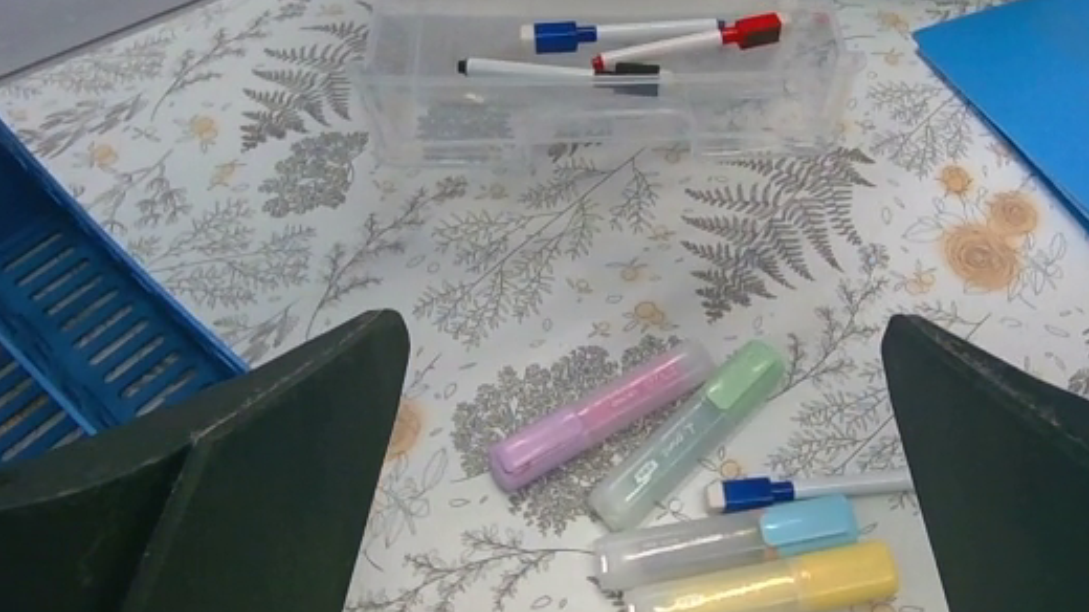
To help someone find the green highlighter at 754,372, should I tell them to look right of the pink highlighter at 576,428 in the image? yes
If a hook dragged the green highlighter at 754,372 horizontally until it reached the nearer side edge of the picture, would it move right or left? right
